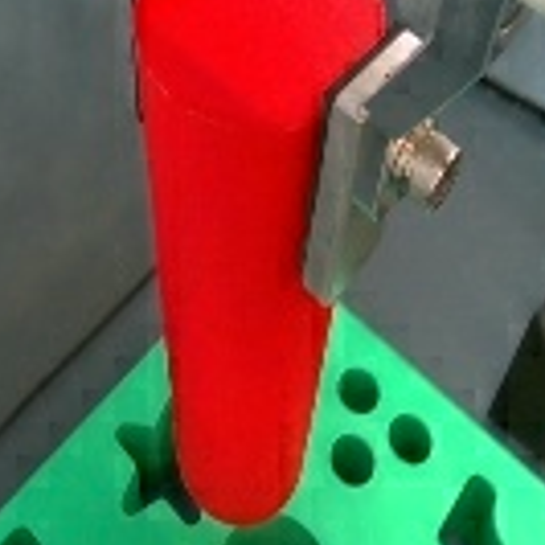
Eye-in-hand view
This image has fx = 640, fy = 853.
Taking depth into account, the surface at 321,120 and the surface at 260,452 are 9.4 centimetres apart.
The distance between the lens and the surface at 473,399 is 40.7 centimetres.
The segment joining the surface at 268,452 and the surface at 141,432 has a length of 14.9 centimetres.
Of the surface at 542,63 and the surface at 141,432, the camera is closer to the surface at 141,432.
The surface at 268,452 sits 19.3 centimetres from the camera.
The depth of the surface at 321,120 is 12.1 centimetres.
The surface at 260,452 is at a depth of 19.2 centimetres.
